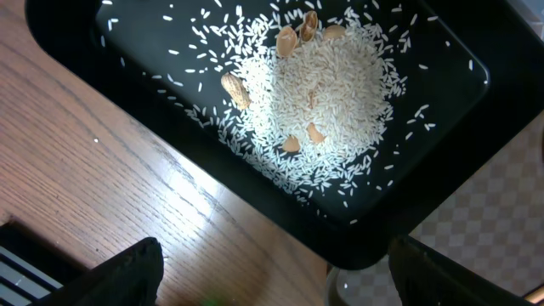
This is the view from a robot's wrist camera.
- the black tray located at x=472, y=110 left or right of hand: right
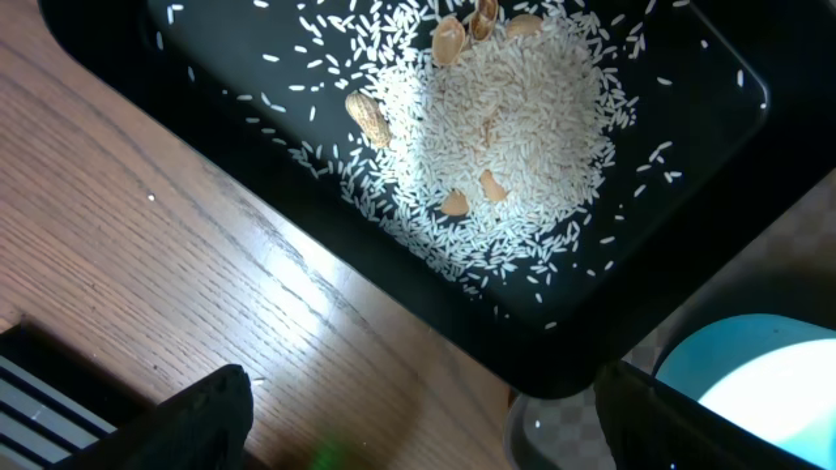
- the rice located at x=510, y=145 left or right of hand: right
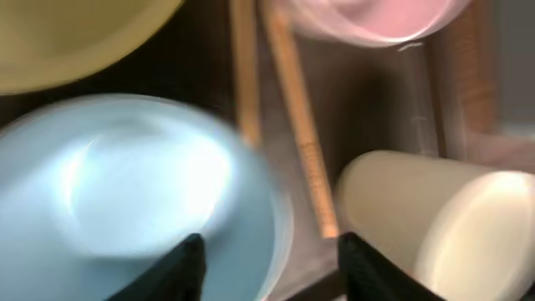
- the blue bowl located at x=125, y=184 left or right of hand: left
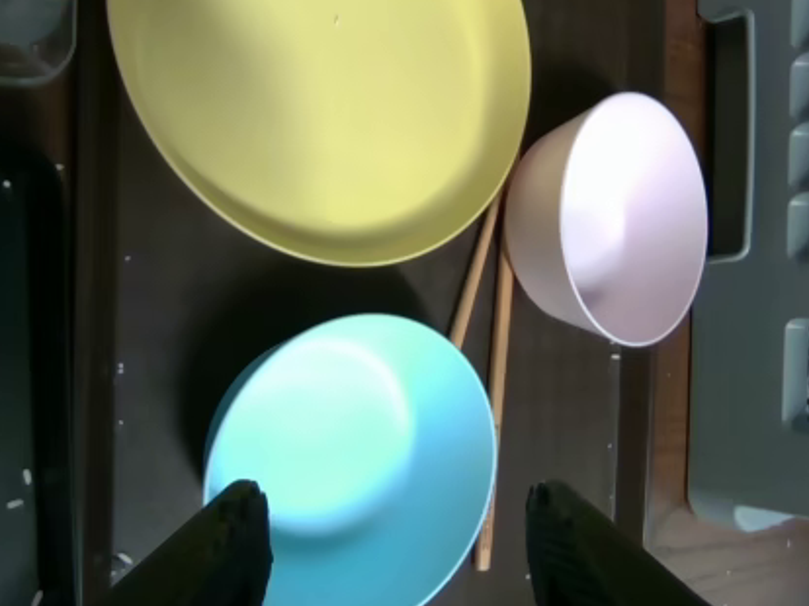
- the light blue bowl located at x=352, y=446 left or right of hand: left
